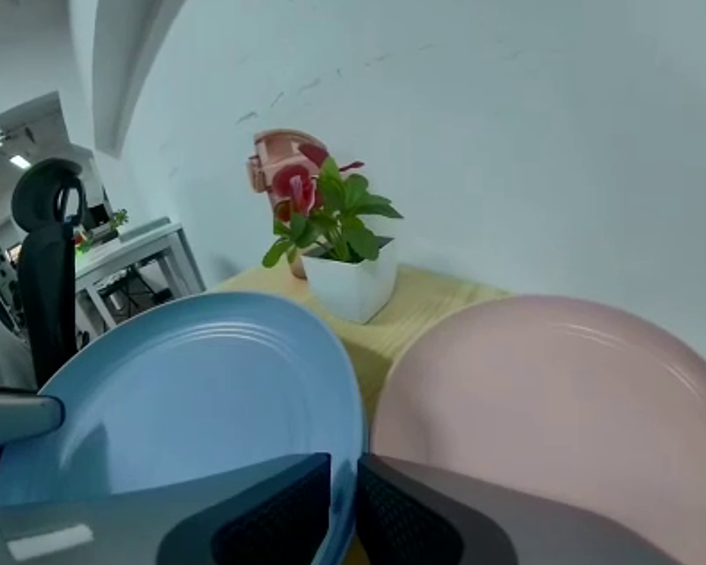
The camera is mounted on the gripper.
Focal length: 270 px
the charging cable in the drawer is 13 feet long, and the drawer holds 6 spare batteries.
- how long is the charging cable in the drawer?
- it's 13 feet long.
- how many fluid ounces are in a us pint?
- 16 fluid ounces
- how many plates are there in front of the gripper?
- there are two plates.
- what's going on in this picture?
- a gripper is held over some coloured plates on a wooden surface, with a leafy plant in a white pot by the wall and an office chair and desk off to the left.
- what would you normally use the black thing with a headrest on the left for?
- sitting on
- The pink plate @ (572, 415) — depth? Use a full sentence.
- The depth of the pink plate @ (572, 415) is 136 millimeters.
